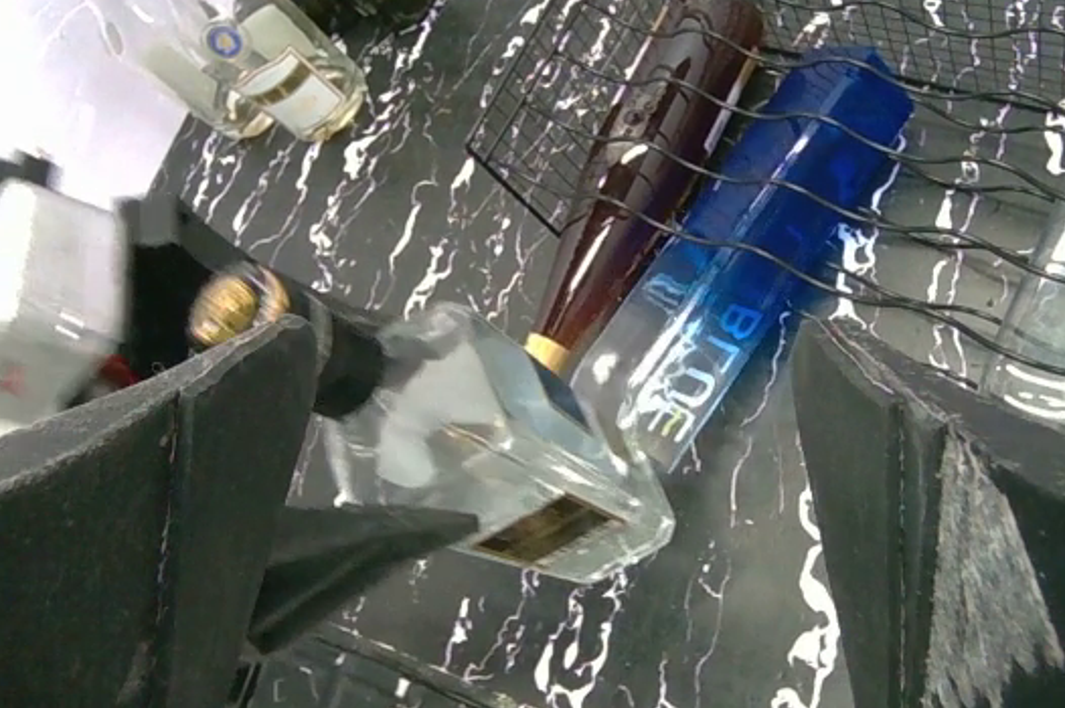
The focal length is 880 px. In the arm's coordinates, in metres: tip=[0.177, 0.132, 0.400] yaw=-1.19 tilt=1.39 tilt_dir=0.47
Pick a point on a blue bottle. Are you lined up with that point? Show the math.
Blue bottle: at (715, 300)
Spot straight below the gripper: (891, 586)
Gap right in the picture ≈ -0.065 m
Gap up in the picture ≈ 0.152 m
Picture right, in the arm's axes = (cos(yaw), sin(yaw)) = (cos(-1.19), sin(-1.19)) = (0.372, -0.928)
Picture up, in the arm's axes = (-sin(yaw), cos(yaw)) = (0.928, 0.372)
Move = gap right × picture right + gap up × picture up = -0.065 × (0.372, -0.928) + 0.152 × (0.928, 0.372) = (0.117, 0.117) m
Goal = tip + move = (0.177, 0.132) + (0.117, 0.117) = (0.294, 0.249) m
Length of the move = √(0.117² + 0.117²) = 0.165 m
Lined up (within 0.02 m)? 0.165 ≥ 0.02, so no
